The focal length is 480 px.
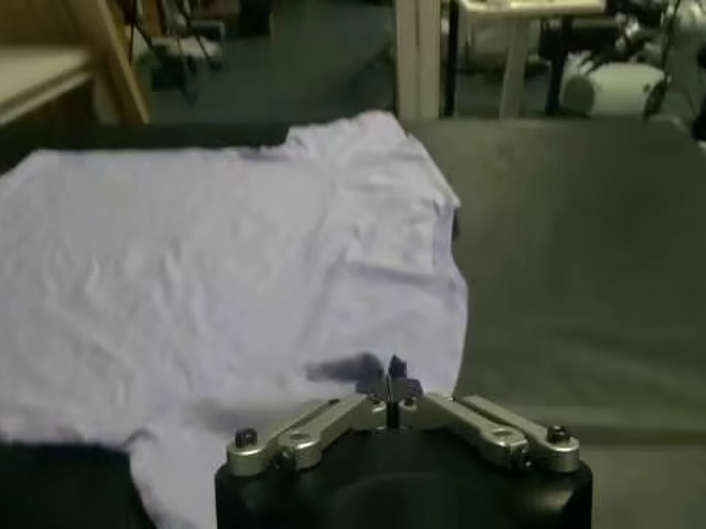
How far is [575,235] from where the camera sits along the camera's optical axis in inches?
17.09

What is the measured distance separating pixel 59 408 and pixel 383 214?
0.312 meters

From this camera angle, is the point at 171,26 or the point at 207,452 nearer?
the point at 207,452

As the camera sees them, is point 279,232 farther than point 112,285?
Yes

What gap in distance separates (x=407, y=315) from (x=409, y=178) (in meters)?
0.218

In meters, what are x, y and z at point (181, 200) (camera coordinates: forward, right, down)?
(0.530, -0.190, -0.071)

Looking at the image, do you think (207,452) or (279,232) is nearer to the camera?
(207,452)

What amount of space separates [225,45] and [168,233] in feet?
15.404

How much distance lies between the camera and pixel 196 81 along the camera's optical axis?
372.1 cm

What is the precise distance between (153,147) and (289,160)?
8.29 inches

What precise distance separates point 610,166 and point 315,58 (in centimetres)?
387.0

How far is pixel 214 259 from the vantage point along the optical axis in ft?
1.428

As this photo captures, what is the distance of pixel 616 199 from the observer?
478mm

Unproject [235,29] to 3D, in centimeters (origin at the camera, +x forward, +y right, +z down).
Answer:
(497.7, -122.8, -244.8)

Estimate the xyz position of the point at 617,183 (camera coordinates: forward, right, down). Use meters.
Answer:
(0.501, 0.284, -0.087)

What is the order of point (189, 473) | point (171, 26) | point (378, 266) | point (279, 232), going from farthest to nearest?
point (171, 26), point (279, 232), point (378, 266), point (189, 473)

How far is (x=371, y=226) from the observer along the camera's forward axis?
1.510 feet

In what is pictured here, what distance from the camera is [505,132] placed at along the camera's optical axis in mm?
617

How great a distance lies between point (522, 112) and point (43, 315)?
2768 millimetres

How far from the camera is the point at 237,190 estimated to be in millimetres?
540

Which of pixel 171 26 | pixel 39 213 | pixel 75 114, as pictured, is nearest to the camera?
pixel 39 213

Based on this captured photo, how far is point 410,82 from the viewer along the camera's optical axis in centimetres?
130.5

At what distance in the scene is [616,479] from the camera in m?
0.254
